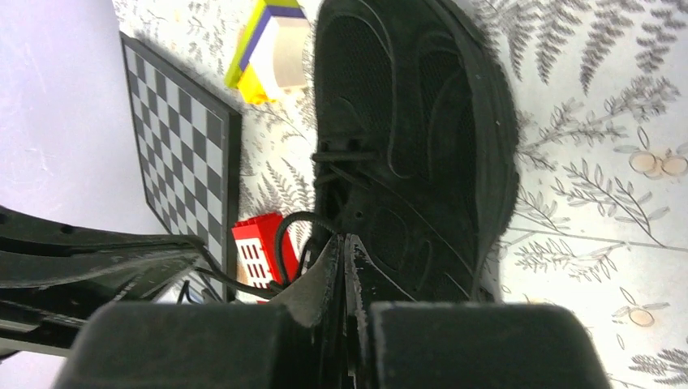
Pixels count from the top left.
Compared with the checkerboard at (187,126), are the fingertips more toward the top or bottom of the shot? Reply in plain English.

The fingertips are closer to the bottom edge than the checkerboard at (187,126).

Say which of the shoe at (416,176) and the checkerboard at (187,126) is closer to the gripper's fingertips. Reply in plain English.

Comparing distances from the fingertips to the shoe and to the checkerboard, the shorter one belongs to the shoe.

